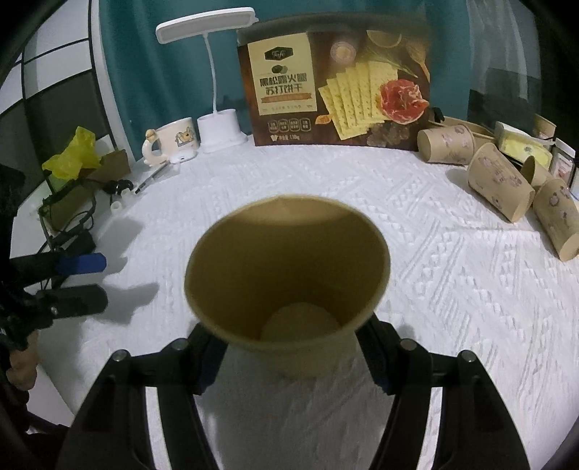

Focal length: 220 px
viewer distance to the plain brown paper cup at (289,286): 130 mm.
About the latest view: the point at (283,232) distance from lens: 107 mm.
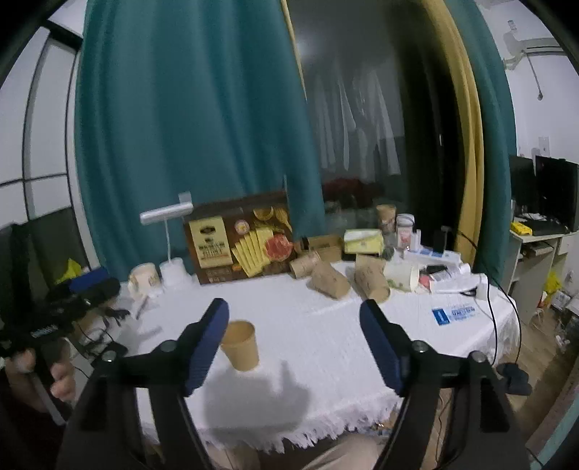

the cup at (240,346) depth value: 321 mm.
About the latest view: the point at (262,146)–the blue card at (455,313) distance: 727 mm.
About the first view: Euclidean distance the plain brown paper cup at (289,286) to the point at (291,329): 29 mm.
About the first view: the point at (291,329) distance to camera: 132 mm.
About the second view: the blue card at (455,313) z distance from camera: 373 mm.
